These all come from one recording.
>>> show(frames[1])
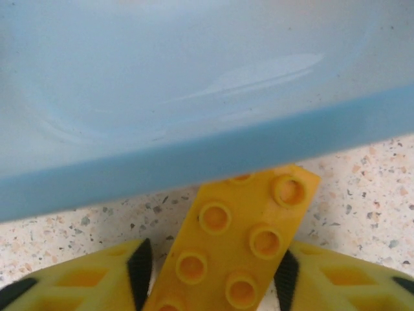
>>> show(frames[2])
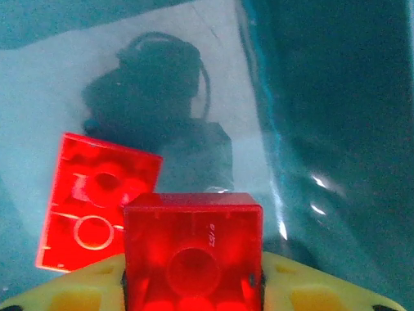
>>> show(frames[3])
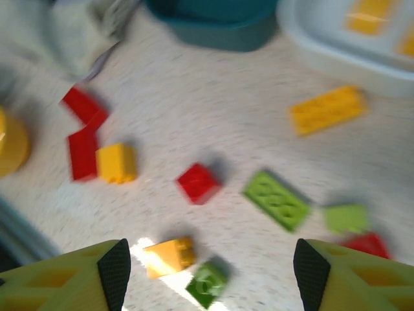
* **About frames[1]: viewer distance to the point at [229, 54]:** 91mm
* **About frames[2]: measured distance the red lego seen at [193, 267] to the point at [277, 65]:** 82mm
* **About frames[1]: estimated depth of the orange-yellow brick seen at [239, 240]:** 75mm
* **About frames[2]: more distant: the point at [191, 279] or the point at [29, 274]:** The point at [29, 274]
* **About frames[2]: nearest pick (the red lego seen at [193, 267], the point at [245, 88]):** The red lego seen at [193, 267]
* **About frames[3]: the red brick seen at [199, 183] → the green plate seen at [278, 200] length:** 80mm
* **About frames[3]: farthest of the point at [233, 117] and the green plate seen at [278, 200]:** The point at [233, 117]
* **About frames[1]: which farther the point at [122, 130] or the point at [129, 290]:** The point at [122, 130]
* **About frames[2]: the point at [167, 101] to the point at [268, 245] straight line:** 75mm
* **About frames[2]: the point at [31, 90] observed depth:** 113mm
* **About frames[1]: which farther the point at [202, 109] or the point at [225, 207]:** The point at [202, 109]
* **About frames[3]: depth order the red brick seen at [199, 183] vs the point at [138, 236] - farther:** The point at [138, 236]
